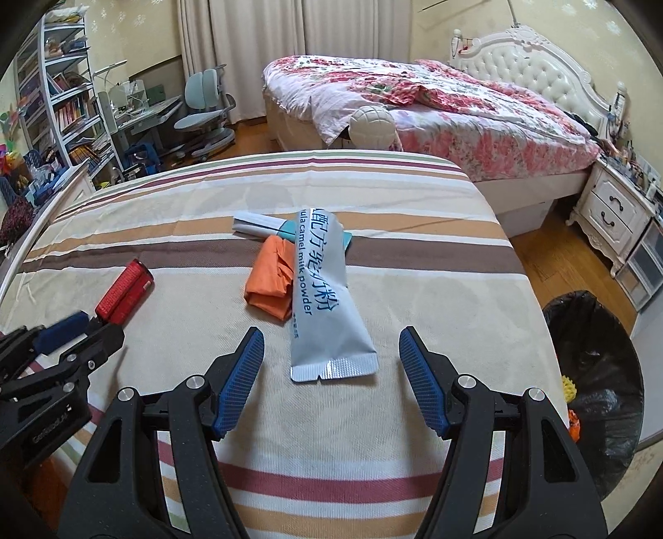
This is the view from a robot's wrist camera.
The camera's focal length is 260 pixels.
camera range to the red bottle at (124, 290) (millimetres) ... 136
the orange wrapper at (267, 282) to the floral bed at (435, 112) straight line (millimetres) ... 602
estimated depth of the orange wrapper at (267, 282) (millimetres) ... 139
depth reading for the desk chair at (205, 108) (millimetres) ... 1776
farther from camera (the surface at (184, 242) vs the floral bed at (435, 112)) ... floral bed at (435, 112)
the silver milk-powder sachet at (321, 290) distance from lens (millimetres) ... 124
the desk chair at (205, 108) to the silver milk-powder sachet at (321, 290) dist (millimetres) ... 2488
the surface at (523, 241) distance from viewpoint (millimetres) ... 1063
